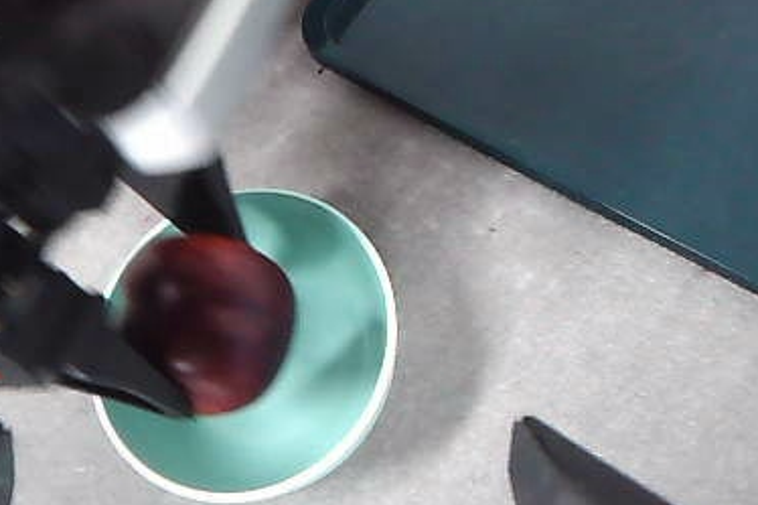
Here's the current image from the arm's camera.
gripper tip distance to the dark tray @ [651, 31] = 336 mm
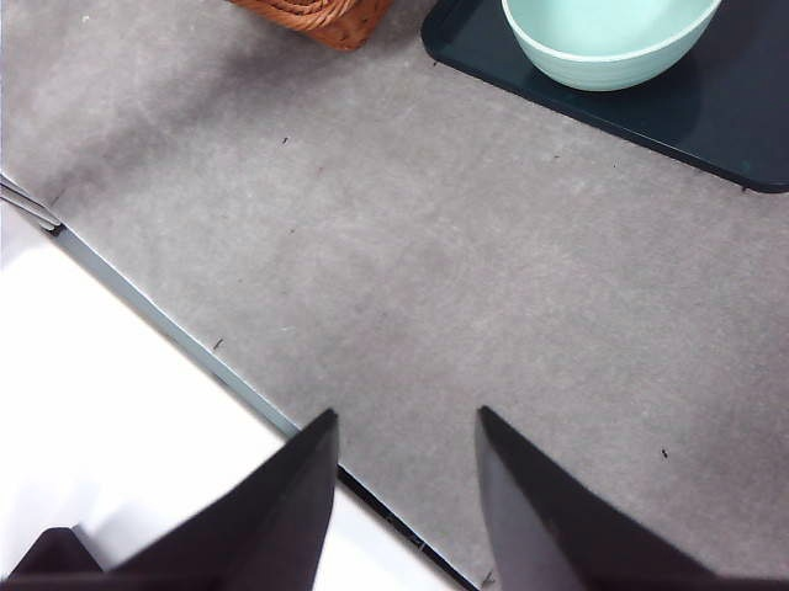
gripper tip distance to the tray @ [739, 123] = 295 mm
